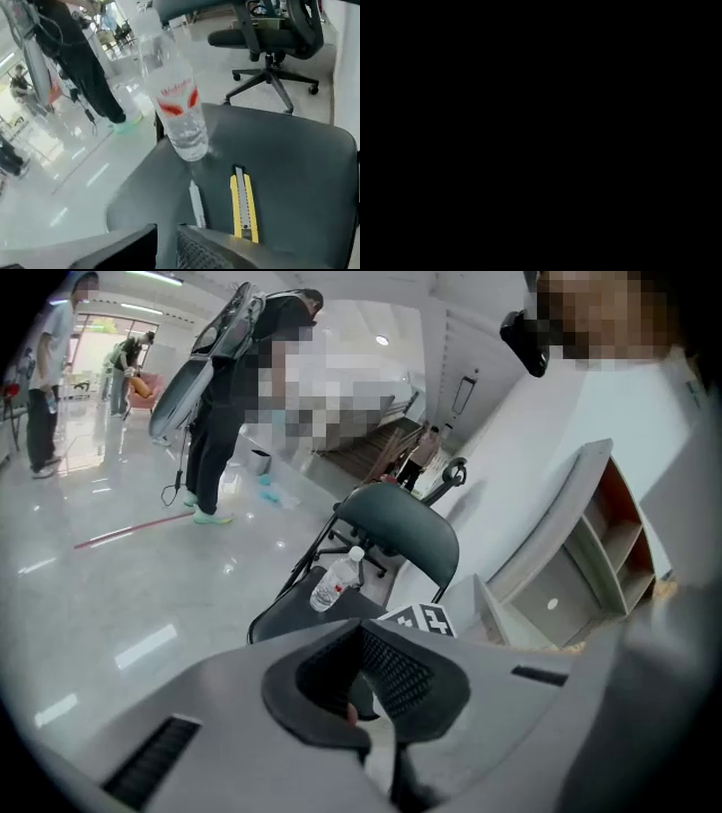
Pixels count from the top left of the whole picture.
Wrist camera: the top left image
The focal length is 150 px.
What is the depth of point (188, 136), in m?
0.218
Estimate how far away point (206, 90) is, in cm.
122.8
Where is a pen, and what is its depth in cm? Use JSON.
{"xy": [196, 203], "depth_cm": 20.9}
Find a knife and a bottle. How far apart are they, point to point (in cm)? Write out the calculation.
Knife: at (242, 203), depth ≈ 18.5 cm
Bottle: at (181, 115), depth ≈ 19.2 cm
Offset in the image plane ≈ 14.5 cm
Depth offset = 19.2 − 18.5 = 0.7 cm
Total distance = √(offset in the image plane² + depth offset²) = √(14.5² + 0.7²) = 14.5 cm
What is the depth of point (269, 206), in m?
0.174
